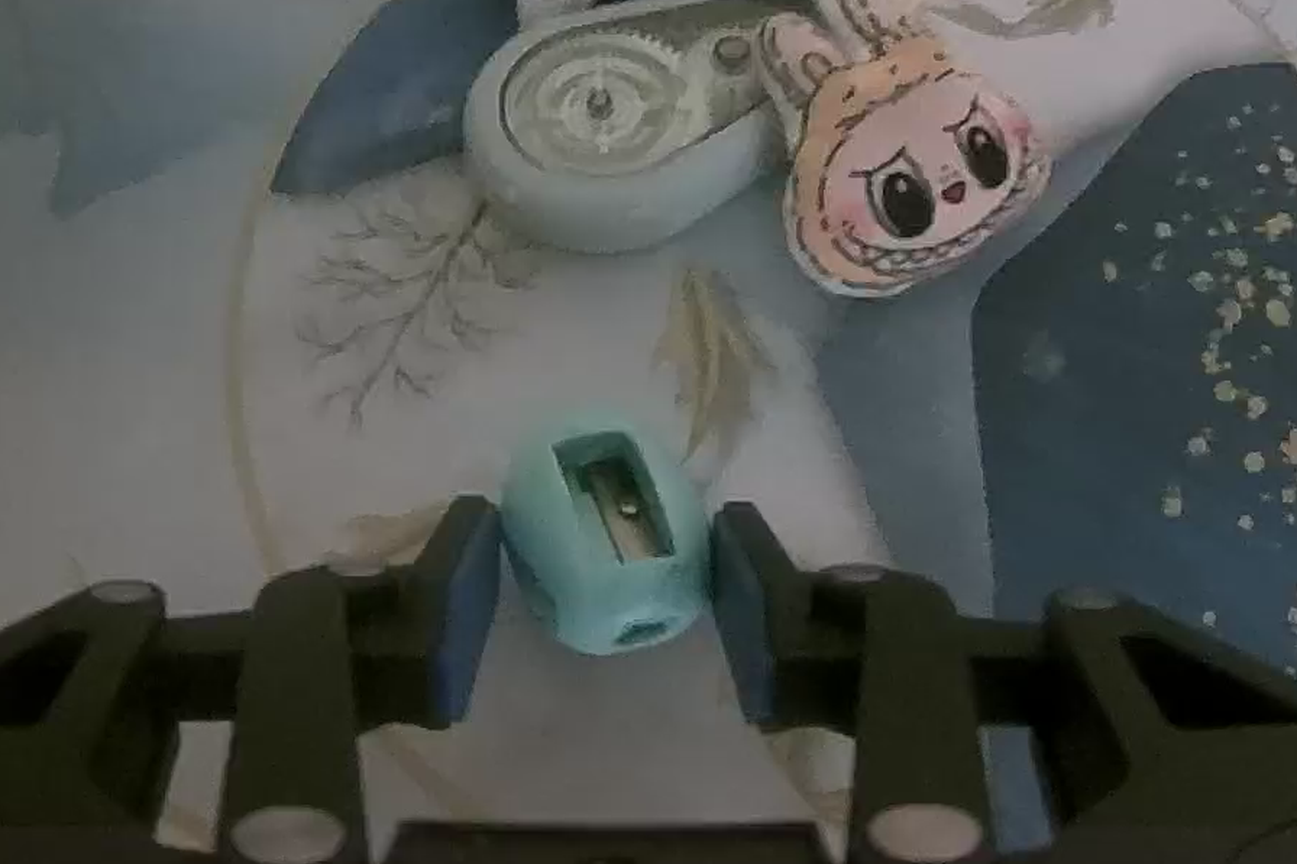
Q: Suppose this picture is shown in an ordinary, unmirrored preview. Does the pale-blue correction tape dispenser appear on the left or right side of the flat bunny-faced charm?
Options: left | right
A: left
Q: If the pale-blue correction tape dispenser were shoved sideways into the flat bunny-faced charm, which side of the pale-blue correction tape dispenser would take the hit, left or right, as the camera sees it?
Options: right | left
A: right
